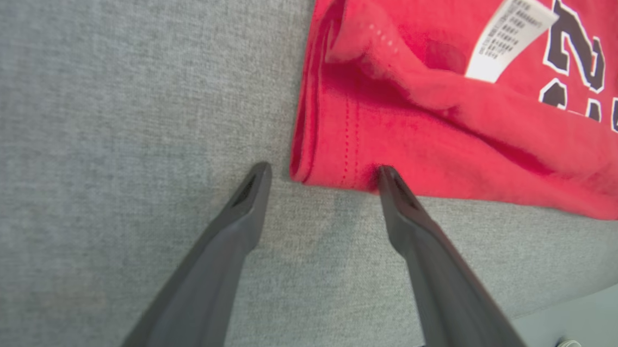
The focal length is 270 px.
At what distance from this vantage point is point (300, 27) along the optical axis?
9.5cm

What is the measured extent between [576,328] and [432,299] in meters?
1.22

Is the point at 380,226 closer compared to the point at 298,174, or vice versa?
the point at 298,174

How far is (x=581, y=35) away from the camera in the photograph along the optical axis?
6.02 inches

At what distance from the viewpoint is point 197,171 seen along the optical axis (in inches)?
3.56

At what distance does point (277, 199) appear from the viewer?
0.10 metres

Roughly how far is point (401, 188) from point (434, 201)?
0.05 m

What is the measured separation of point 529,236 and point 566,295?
11.1 cm

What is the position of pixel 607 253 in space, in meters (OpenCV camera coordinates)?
(0.275, 0.075, 0.227)

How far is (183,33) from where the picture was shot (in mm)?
82

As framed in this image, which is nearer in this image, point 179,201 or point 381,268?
point 179,201

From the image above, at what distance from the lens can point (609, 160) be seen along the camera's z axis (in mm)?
149

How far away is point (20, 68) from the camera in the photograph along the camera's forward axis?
0.07 metres

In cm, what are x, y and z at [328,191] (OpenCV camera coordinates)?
(0.8, 0.7, 10.8)

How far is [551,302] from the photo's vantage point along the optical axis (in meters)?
0.21

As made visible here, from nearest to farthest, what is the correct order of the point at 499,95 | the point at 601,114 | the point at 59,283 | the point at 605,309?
the point at 59,283
the point at 499,95
the point at 601,114
the point at 605,309

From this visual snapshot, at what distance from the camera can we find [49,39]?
0.231 feet

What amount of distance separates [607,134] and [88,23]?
26.4 centimetres

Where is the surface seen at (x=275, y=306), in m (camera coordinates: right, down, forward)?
(-0.013, 0.054, 0.111)

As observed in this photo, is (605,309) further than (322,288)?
Yes

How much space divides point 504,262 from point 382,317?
0.09m

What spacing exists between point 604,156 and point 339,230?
17.1 cm

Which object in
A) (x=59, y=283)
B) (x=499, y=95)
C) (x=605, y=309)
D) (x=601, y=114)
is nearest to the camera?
(x=59, y=283)
